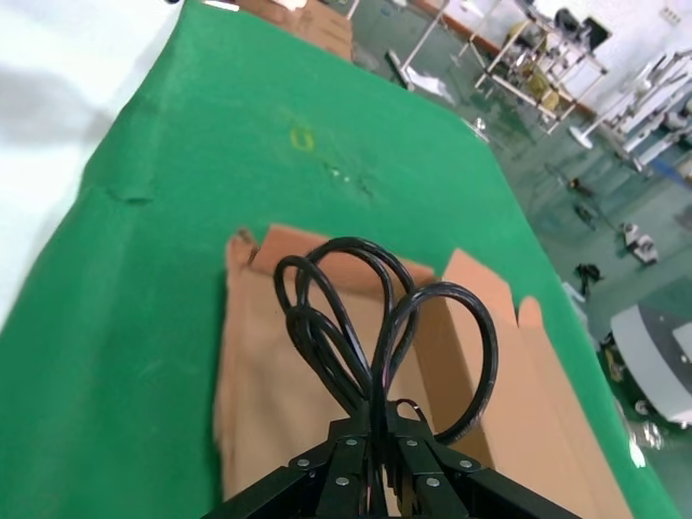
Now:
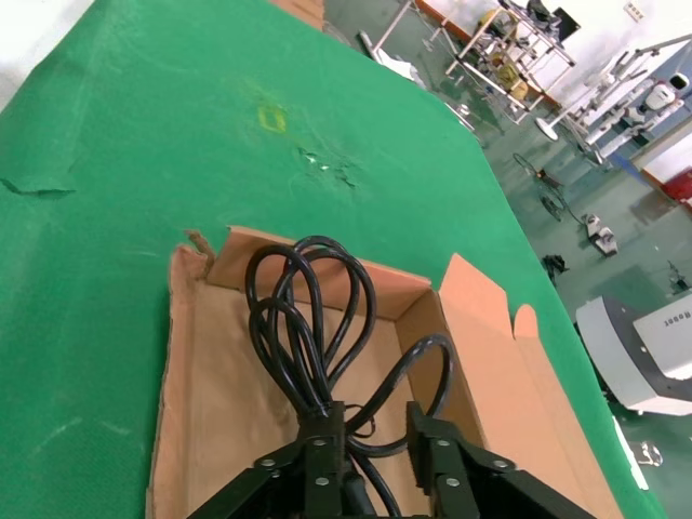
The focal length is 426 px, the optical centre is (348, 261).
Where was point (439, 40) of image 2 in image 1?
[467, 55]
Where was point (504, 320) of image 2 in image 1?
[508, 310]
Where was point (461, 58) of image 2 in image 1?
[489, 72]
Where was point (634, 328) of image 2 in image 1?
[673, 336]
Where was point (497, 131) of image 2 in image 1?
[529, 142]
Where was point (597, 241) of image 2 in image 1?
[635, 250]
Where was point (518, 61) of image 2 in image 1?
[549, 71]
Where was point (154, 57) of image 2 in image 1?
[206, 94]
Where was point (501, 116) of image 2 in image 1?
[532, 126]
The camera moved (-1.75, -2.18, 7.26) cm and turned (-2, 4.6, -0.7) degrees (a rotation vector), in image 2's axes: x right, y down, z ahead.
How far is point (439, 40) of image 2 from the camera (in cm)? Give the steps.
Match in image 1: (467, 55)
Lens distortion: small
Corrected for the turn = (467, 55) rotated by (2, -4.6, 0.7) degrees = (435, 42)
Disparity in x = 435 − 439 = -4 px, too small to triangulate
Estimated depth ≈ 452.6 cm
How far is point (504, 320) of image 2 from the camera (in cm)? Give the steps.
Match in image 1: (508, 310)
Lens distortion: small
Corrected for the turn = (508, 310) rotated by (2, -4.6, 0.7) degrees = (469, 296)
Disparity in x = 469 − 504 = -35 px
Pixels from centre = 469 − 348 = 121 px
Depth = (focal length × move right − pixels from centre × move ahead) / disparity = (426 × (-1.75) − 121 × 7.26) / (-35) = (-745.5 − 878.46) / (-35) = -1623.96 / (-35) = 46.4 cm
